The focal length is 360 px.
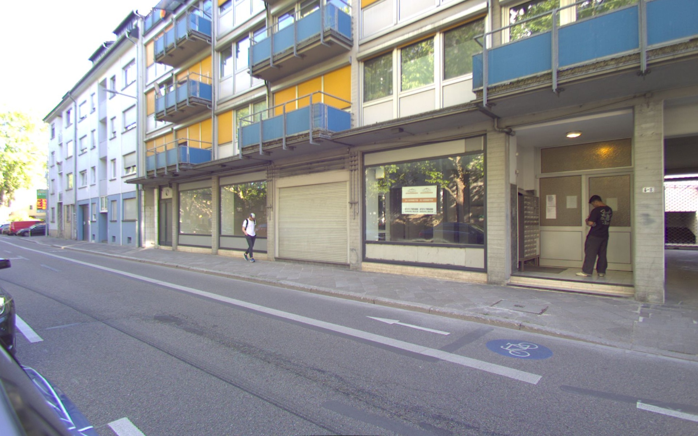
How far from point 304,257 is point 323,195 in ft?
7.13

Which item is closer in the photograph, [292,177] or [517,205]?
[517,205]

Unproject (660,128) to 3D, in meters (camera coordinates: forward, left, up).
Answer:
(6.09, -5.33, 1.45)

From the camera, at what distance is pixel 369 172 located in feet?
35.0

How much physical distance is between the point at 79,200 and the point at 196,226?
19.1 metres

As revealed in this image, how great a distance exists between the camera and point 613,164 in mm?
8532

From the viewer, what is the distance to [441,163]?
379 inches

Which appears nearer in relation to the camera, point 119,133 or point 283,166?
point 283,166

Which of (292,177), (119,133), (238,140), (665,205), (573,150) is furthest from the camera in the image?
(119,133)

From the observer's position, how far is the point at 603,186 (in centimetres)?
865

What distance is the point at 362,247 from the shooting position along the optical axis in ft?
34.2

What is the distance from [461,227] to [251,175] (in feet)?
30.9

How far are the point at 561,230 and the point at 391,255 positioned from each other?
434cm

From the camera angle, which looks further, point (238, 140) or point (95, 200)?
point (95, 200)

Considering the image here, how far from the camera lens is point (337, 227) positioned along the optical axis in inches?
438

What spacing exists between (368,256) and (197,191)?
36.0 feet

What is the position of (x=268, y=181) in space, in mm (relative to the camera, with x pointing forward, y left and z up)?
(13206, 2724, 1241)

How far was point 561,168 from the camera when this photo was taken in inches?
364

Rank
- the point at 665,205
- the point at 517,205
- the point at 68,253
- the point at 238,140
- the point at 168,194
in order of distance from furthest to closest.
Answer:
the point at 68,253 > the point at 168,194 > the point at 238,140 > the point at 517,205 > the point at 665,205

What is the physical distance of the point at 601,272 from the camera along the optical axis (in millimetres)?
7616

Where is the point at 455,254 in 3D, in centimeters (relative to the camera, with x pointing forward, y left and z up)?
(858, -265, -87)

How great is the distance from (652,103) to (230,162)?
38.8ft

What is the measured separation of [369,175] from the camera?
1062cm
